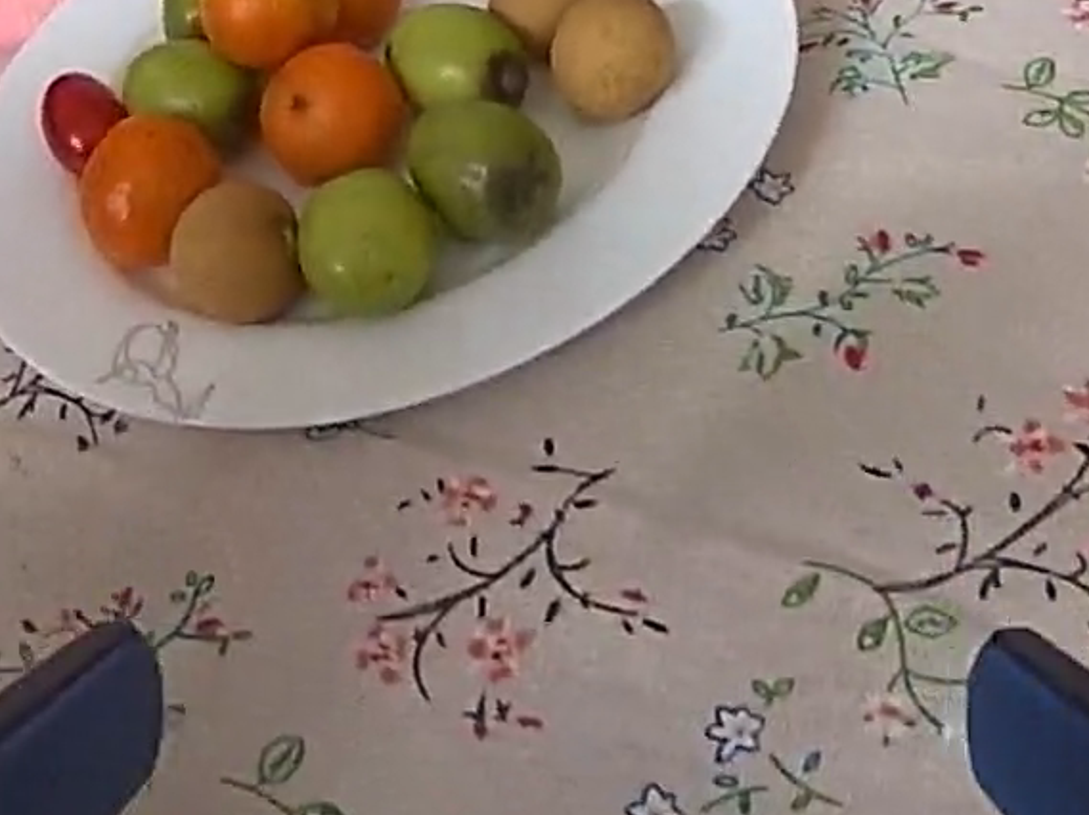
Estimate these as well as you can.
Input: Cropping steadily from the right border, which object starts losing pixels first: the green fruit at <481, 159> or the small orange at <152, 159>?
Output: the green fruit
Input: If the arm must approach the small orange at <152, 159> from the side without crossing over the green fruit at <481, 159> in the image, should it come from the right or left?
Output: left
